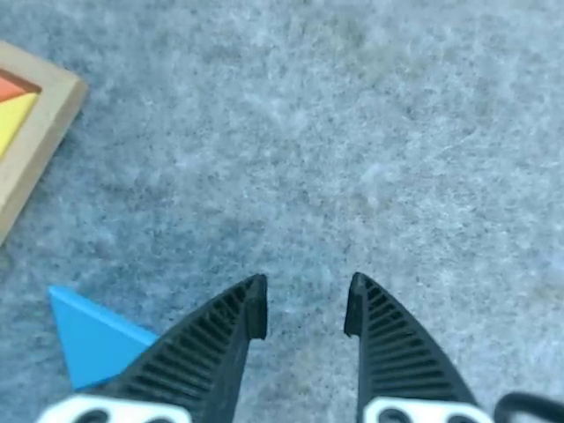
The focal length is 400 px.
**Question:** Is it the surface at (x=544, y=295) or the surface at (x=386, y=300) that's closer to the camera?
[1] the surface at (x=544, y=295)
[2] the surface at (x=386, y=300)
**Answer:** 2

**Question:** Does the light blue triangle at (x=87, y=338) fall at a range of less than 80 millimeters from the camera?
[1] Yes
[2] No
**Answer:** 2

**Question:** the depth at the surface at (x=365, y=234)?
[1] 137 millimeters
[2] 245 millimeters
**Answer:** 1

**Question:** Could you estimate how far the surface at (x=523, y=315) is from the camera?
[1] 218 millimeters
[2] 50 millimeters
[3] 134 millimeters
[4] 82 millimeters
**Answer:** 3

**Question:** What's the range from the camera to the surface at (x=274, y=139)?
[1] 85 millimeters
[2] 142 millimeters
**Answer:** 2

**Question:** What's the camera's distance to the surface at (x=323, y=299)?
[1] 134 millimeters
[2] 40 millimeters
[3] 90 millimeters
[4] 60 millimeters
**Answer:** 1

**Question:** What is the distance between the camera and the surface at (x=24, y=330)?
[1] 132 millimeters
[2] 79 millimeters
**Answer:** 1

**Question:** Let me check the distance from the surface at (x=365, y=234) to the light blue triangle at (x=87, y=338).
[1] 96 millimeters
[2] 56 millimeters
**Answer:** 1

